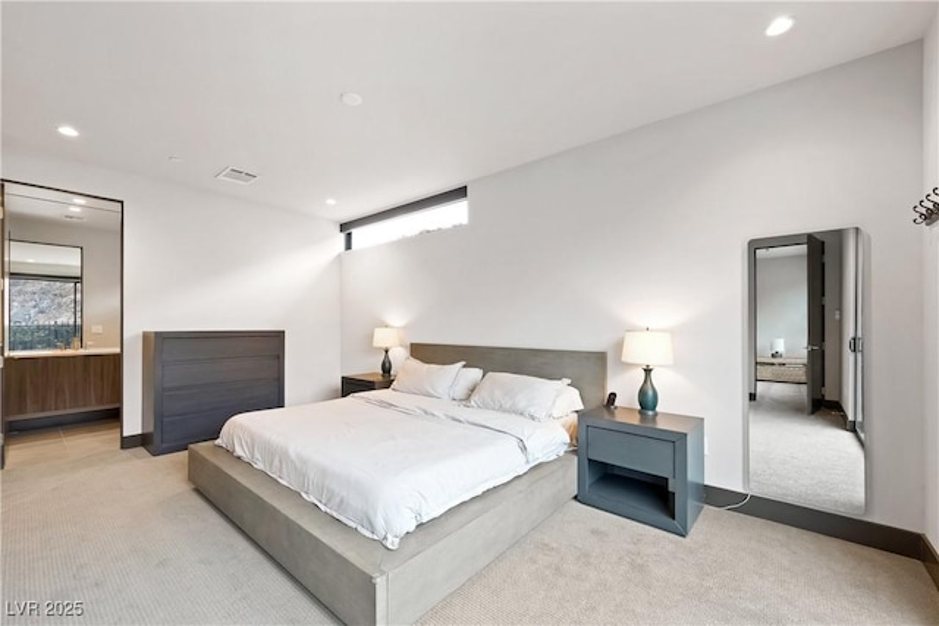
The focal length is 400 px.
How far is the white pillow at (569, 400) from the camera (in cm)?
322.3
